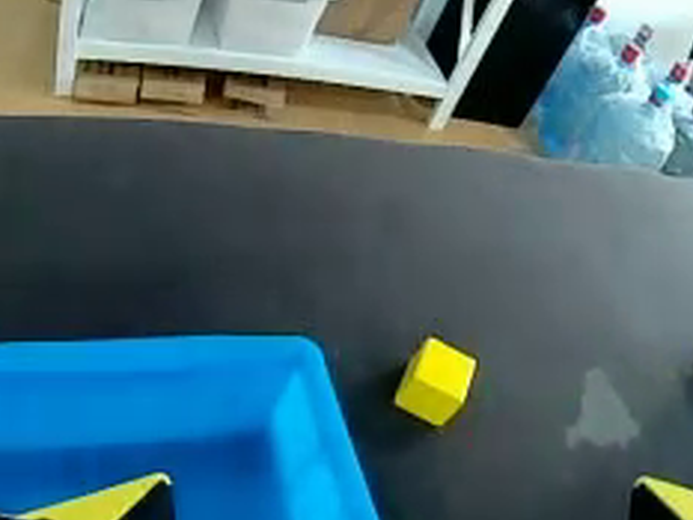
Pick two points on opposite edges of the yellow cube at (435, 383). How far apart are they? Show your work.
Physical size ≈ 4.2 cm
Endpoints: (419, 418), (453, 348)
Size in the image = √((453 − 419)² + (418 − 348)²) = 78 px
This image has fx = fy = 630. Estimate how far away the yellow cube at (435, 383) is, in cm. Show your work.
Distance from the camera = focal length × physical size / size in the image = 630 × 4.2 / 78 = 33.9 cm
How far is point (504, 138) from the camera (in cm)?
202.5
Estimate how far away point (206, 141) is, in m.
0.414
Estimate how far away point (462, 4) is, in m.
1.745
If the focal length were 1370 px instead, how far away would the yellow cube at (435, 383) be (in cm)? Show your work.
Distance from the camera = focal length × physical size / size in the image = 1370 × 4.2 / 78 = 73.8 cm
